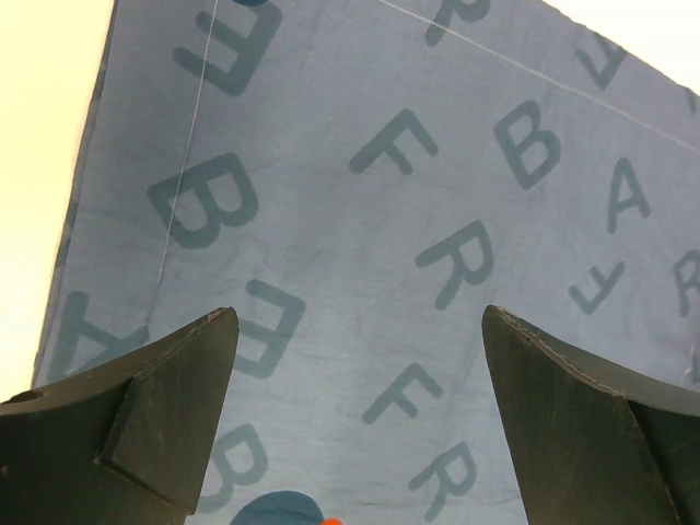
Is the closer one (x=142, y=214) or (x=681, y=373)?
(x=142, y=214)

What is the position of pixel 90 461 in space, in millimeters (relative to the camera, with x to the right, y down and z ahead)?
(-44, 33, 70)

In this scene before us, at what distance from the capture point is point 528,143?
12.39 inches

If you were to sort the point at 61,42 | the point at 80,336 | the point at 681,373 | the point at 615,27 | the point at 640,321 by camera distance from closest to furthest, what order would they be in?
the point at 61,42 → the point at 80,336 → the point at 615,27 → the point at 640,321 → the point at 681,373

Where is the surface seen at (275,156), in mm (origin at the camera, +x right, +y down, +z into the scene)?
(-49, -64, 256)

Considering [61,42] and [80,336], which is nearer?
[61,42]

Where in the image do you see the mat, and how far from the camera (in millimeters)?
(328, 164), 268 millimeters

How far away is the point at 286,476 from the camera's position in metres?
0.293

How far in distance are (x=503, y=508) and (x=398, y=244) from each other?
0.254 meters

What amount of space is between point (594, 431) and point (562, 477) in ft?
0.064

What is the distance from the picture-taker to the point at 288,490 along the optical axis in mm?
295

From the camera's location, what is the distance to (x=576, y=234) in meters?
0.342

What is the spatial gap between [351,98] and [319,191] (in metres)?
0.061

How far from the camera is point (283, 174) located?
0.260 meters

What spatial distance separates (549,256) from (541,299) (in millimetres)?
34

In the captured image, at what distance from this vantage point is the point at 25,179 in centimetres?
22.0

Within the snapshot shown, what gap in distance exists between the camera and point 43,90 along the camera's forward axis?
0.216 meters

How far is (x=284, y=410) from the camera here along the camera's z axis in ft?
0.935
